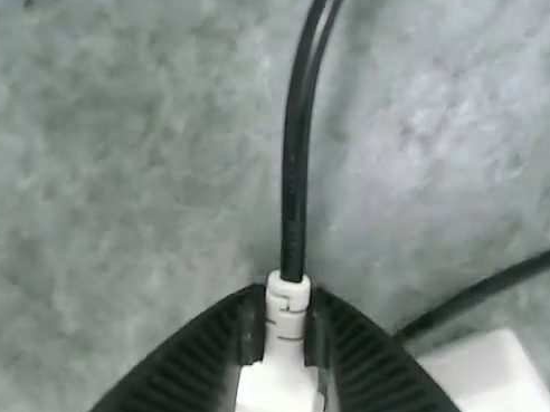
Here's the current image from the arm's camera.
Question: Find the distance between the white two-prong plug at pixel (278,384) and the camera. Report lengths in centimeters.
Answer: I'd estimate 12.7 centimeters.

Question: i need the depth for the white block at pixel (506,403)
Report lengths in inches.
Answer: The white block at pixel (506,403) sits about 4.5 inches away.

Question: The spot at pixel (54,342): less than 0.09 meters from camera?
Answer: No

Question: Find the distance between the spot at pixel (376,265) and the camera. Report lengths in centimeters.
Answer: About 12.5 centimeters.

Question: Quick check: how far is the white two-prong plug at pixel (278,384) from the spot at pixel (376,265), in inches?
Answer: approx 1.5 inches

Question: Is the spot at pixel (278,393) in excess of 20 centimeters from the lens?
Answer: No

